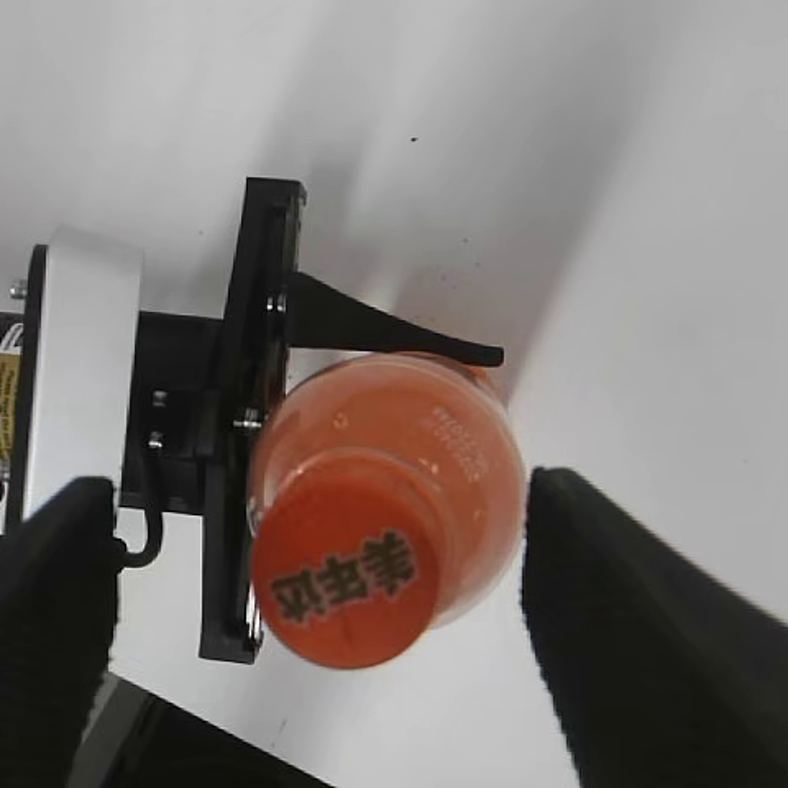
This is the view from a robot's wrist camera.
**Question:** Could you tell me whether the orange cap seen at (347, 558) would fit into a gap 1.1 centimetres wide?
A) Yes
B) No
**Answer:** B

